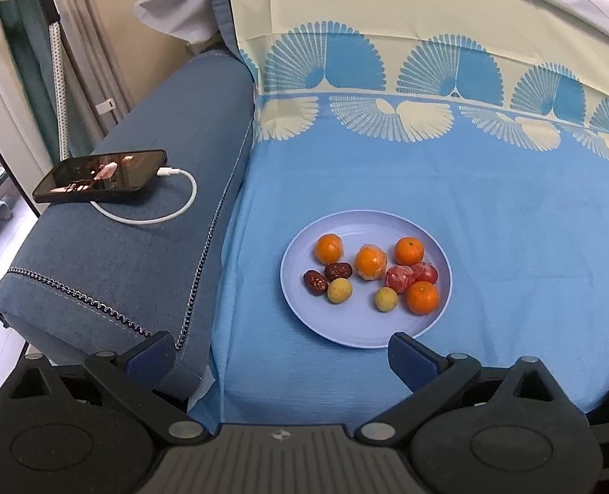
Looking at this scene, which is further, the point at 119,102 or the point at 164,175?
the point at 119,102

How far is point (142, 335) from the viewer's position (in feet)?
0.807

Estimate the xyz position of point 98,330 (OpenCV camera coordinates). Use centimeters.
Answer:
(-16.2, 6.6, 21.6)

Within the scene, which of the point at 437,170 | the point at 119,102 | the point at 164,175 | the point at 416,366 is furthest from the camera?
the point at 119,102

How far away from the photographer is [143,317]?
254mm

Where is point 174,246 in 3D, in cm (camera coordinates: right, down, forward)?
(-13.3, -0.1, 31.7)

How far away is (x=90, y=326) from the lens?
0.697 feet

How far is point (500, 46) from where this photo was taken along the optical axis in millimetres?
555

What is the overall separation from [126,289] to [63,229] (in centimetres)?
9.6

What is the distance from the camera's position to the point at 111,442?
0.155 feet

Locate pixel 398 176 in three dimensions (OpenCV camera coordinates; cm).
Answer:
(15.7, -11.7, 52.2)

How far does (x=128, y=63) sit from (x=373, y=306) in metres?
1.032

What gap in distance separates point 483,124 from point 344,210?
1.486ft

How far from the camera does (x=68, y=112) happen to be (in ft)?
2.065

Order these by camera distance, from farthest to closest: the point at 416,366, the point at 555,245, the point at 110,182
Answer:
the point at 555,245 > the point at 110,182 > the point at 416,366

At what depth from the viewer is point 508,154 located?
54.5 centimetres

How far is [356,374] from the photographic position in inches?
12.18

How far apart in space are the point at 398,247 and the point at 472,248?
4.61 inches

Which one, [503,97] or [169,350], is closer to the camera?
[169,350]

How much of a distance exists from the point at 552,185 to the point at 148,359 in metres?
0.663

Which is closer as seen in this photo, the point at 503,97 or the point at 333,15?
the point at 333,15

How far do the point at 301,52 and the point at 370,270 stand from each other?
0.512 metres

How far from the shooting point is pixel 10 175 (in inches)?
27.97
